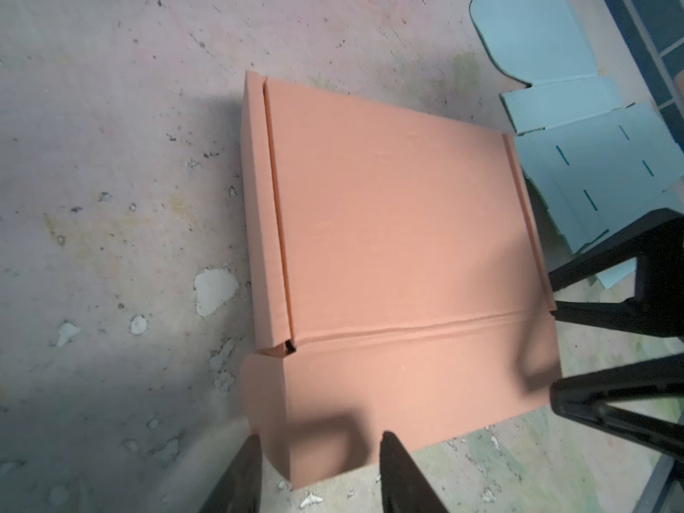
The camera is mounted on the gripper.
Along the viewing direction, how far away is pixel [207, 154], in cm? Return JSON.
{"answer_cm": 14.3}

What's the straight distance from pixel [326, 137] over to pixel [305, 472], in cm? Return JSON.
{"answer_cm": 11.8}

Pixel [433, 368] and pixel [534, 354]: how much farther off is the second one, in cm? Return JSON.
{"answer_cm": 2.9}

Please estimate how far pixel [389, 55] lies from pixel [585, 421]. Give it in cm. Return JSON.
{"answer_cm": 23.7}

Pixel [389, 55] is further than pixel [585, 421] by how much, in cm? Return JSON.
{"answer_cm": 9.6}

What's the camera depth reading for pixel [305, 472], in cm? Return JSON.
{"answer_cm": 8.3}

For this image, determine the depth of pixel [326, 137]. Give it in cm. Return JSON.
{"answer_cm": 12.8}

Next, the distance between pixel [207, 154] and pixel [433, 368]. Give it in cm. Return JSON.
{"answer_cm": 14.0}

